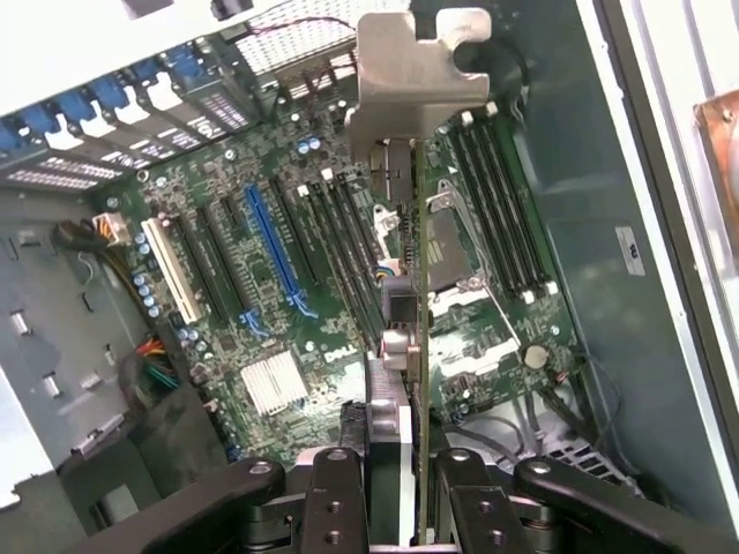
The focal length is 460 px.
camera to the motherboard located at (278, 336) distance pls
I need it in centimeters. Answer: 37 cm
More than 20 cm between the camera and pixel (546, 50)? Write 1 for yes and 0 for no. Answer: 1
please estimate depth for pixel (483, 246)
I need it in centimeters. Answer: 37 cm
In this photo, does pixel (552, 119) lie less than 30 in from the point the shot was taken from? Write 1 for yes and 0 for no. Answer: 1
